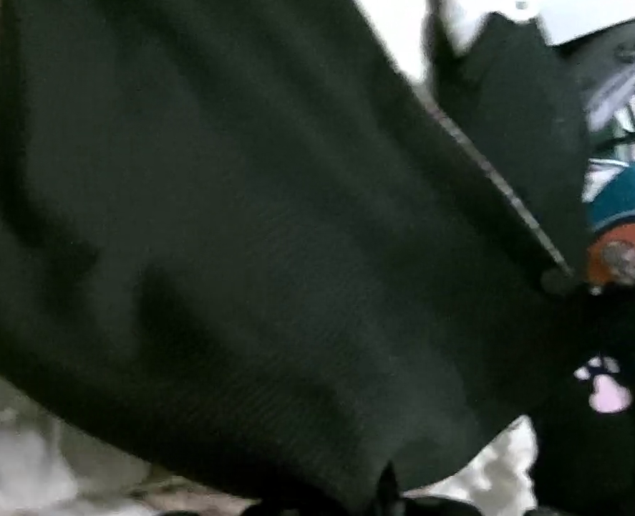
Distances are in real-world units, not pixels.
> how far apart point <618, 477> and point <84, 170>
approximately 503mm
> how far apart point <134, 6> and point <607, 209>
approximately 573mm
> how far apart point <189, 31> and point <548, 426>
approximately 437mm
